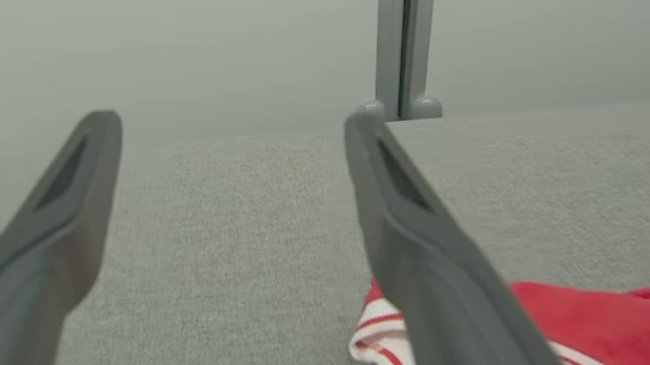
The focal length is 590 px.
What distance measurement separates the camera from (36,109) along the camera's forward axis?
70.4cm

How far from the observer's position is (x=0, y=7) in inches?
24.56

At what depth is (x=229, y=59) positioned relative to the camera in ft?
2.287

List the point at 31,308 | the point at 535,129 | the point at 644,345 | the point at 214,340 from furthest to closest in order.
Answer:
the point at 535,129 → the point at 214,340 → the point at 644,345 → the point at 31,308

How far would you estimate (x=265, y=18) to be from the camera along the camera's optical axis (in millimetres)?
672

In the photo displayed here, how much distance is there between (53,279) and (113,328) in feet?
0.737

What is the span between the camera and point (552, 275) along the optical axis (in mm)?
304

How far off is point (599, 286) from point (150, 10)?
542mm

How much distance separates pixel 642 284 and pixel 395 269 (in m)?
0.257

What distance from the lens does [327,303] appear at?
29.2 centimetres

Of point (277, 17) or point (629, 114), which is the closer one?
point (629, 114)

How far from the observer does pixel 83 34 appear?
655mm

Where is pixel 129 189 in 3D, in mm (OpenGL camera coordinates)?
(-131, -5, -384)

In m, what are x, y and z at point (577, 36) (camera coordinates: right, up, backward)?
(0.310, 0.181, -0.741)

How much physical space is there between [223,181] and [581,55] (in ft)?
1.824

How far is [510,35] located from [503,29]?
13 mm

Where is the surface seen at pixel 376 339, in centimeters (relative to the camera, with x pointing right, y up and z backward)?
(1.8, -5.7, -23.1)

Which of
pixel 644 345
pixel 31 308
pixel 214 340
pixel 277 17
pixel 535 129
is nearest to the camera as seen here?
pixel 31 308

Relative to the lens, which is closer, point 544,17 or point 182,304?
point 182,304

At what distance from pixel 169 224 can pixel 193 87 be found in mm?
399

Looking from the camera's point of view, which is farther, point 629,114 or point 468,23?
point 468,23

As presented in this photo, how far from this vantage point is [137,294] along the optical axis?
0.972 ft

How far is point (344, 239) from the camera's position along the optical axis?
330 mm
